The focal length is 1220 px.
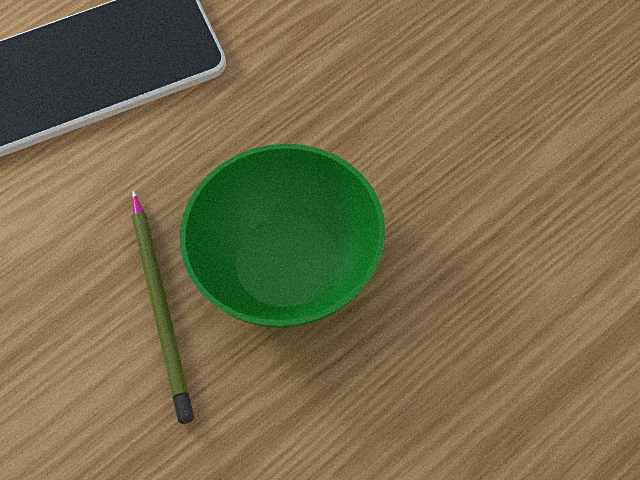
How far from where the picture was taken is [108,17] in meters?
0.729

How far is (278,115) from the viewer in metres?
0.700

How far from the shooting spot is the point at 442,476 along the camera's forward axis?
0.597m

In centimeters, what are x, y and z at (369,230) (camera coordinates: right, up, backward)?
(2.6, 0.5, -63.5)

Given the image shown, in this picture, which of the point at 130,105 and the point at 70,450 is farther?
the point at 130,105

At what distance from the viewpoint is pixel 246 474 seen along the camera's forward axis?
60.2cm

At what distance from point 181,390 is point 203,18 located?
0.234m

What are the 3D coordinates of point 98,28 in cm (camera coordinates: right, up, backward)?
(-13.1, 12.5, -72.5)

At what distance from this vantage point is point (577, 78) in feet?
2.303

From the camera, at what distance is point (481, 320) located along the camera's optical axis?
635 millimetres

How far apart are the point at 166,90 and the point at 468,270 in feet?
0.668

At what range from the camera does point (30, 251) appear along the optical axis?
66.6cm

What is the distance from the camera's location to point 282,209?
2.179ft

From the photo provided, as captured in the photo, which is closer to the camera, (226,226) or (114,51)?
(226,226)

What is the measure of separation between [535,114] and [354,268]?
0.146 m

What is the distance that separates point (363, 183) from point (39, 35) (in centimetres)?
22.9

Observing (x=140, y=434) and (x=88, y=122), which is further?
(x=88, y=122)
